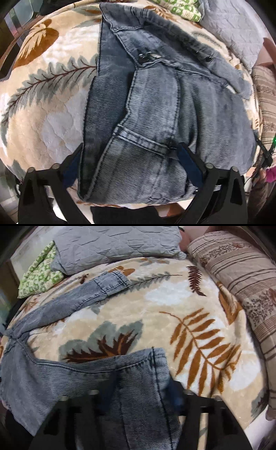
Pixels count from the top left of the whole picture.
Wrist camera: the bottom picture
1. what is distance of point (115, 331) to the camera
Give it in m. Just the number.
0.163
2. How far is point (159, 307) from me, looking through this camera, in m? Just the number.
0.183
3. point (91, 398) vs point (126, 406), which is further away
point (126, 406)
4. Quick sanity check: point (211, 362) more than 0.3 m out from the camera?
nope
5. checking depth order, point (172, 348) or point (123, 418) nearer the camera?
point (123, 418)
6. How distant is point (126, 406) from point (91, 398), in m? Just the number.
0.043
